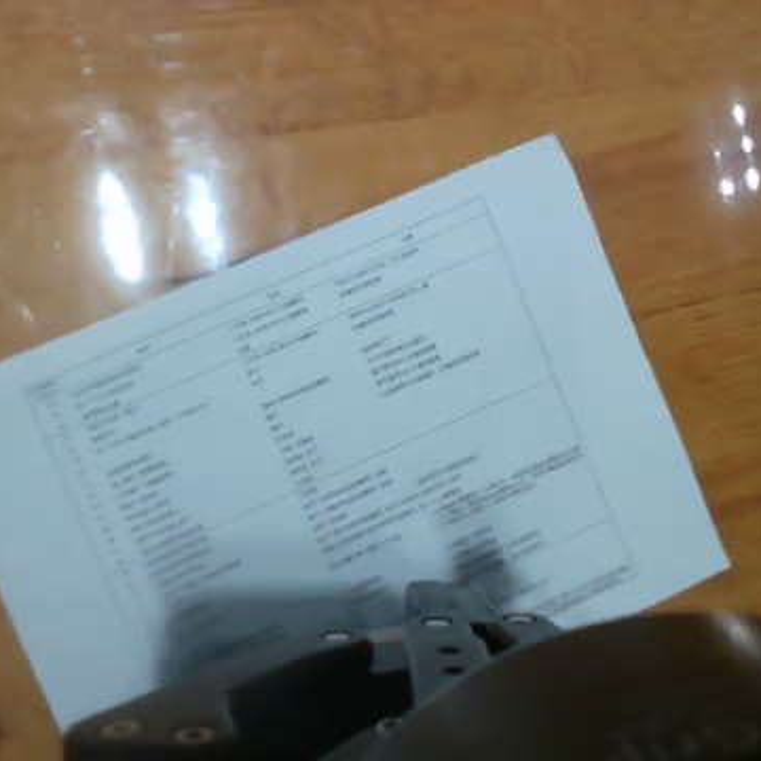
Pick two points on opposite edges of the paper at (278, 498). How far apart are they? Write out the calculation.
Actual size: about 29.9 cm
Endpoints: (8, 607), (642, 353)
Apparent size = sqrt((642 - 8)^2 + (607 - 353)^2) = 683 px
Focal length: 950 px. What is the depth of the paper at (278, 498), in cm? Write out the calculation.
Depth = focal length * actual size / apparent size = 950 * 29.9 / 683 = 41.6 cm
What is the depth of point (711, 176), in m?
0.43
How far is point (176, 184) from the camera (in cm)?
40.9
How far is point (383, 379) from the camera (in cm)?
41.9
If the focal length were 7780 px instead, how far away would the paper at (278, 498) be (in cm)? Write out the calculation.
Depth = focal length * actual size / apparent size = 7780 * 29.9 / 683 = 340.6 cm
